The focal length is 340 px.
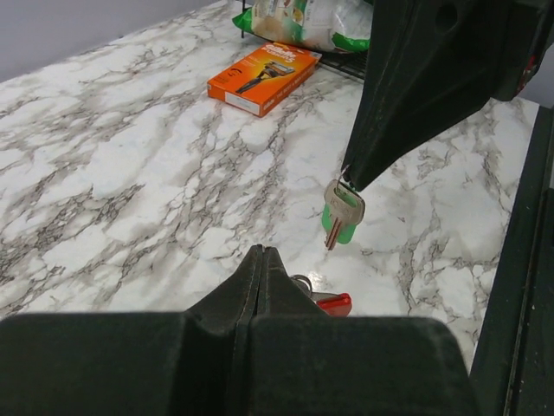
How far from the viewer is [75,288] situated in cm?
30.5

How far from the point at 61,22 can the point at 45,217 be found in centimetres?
38.7

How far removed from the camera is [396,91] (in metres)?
0.143

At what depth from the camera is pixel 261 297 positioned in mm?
90

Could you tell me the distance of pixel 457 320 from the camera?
0.314m

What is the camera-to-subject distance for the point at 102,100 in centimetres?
49.6

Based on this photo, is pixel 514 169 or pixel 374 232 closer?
pixel 374 232

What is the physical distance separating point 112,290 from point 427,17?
12.19 inches

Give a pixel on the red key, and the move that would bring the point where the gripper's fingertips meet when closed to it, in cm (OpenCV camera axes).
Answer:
[333, 304], offset (3.8, 3.5, 4.9)

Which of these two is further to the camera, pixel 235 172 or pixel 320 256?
pixel 235 172

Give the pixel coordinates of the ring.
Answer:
(302, 280)

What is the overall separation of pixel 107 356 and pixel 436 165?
1.616 ft

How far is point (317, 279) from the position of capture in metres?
0.331

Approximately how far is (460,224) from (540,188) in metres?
0.156

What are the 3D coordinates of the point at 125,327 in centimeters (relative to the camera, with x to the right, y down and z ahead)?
(-1.5, 1.1, 3.3)

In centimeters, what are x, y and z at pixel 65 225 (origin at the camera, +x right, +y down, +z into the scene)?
(-22.1, 1.4, 34.7)

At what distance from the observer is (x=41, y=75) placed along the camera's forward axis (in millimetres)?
526

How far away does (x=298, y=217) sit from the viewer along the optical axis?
381 millimetres

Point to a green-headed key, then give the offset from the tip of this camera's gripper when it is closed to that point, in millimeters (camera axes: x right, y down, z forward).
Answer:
(344, 217), offset (42, -16, 35)

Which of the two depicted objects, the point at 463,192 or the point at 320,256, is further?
the point at 463,192
